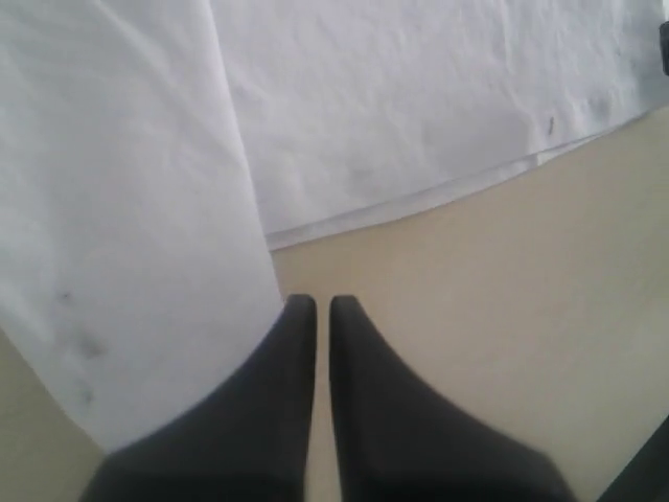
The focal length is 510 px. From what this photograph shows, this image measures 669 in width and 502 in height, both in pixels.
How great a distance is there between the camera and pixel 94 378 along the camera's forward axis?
0.177m

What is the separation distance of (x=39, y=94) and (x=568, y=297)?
25.8cm

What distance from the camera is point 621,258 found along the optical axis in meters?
0.295

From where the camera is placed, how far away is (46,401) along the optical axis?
17.1 centimetres

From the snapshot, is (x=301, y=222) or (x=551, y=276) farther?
(x=551, y=276)

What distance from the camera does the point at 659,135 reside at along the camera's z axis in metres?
0.306

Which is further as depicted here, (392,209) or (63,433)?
(392,209)

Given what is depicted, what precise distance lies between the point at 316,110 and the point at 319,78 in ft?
0.042

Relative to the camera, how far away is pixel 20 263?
16.7cm

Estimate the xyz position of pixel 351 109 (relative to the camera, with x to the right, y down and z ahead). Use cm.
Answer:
(0.8, -5.0, 21.7)

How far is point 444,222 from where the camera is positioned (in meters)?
0.240

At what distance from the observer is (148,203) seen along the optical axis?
18.3cm

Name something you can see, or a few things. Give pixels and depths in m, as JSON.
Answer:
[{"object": "shirt", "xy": [125, 208], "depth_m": 0.180}]

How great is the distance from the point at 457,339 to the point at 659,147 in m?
0.178

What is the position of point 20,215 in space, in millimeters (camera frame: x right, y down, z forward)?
(-100, -4, 166)

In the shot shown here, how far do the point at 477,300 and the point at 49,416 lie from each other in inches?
7.21

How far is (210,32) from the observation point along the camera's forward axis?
0.627 feet
